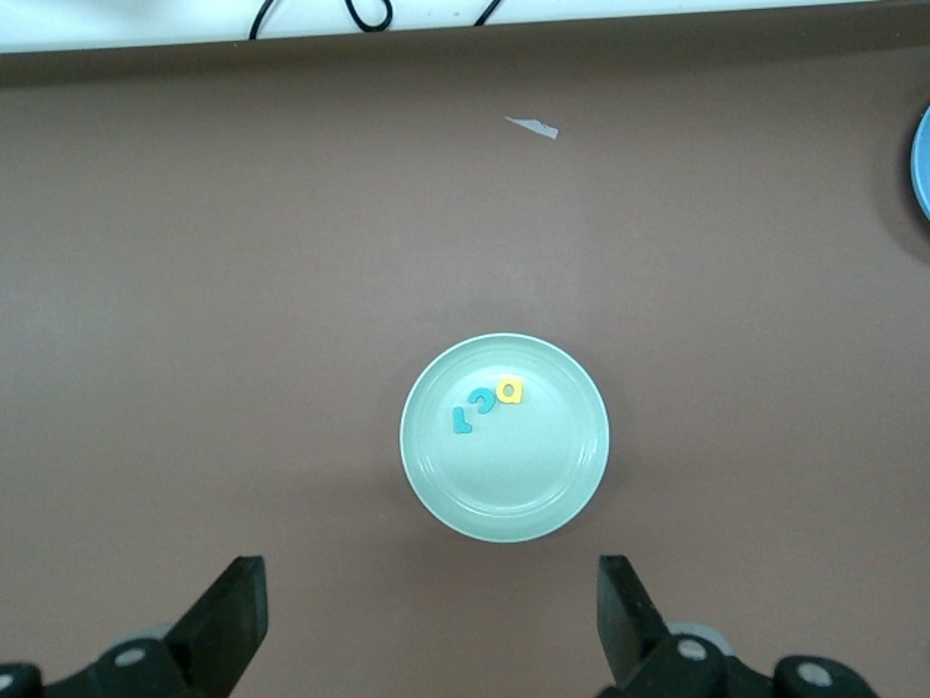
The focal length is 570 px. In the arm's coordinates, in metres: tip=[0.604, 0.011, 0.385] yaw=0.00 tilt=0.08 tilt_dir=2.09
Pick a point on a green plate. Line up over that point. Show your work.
Green plate: at (504, 429)
Spot straight below the gripper: (476, 412)
Gap right in the picture ≈ 0.027 m
Gap up in the picture ≈ -0.017 m
Picture right, in the arm's axes = (cos(yaw), sin(yaw)) = (cos(0.00), sin(0.00)) = (1.000, 0.000)
Picture up, in the arm's axes = (-sin(yaw), cos(yaw)) = (0.000, 1.000)
Move = gap right × picture right + gap up × picture up = 0.027 × (1.000, 0.000) + (-0.017) × (0.000, 1.000) = (0.027, -0.017) m
New position = tip + move = (0.604, 0.011) + (0.027, -0.017) = (0.631, -0.006) m
Distance to move = √(0.027² + (-0.017)²) = 0.032 m
Lined up to begin with (within 0.02 m)? 0.032 ≥ 0.02, so no
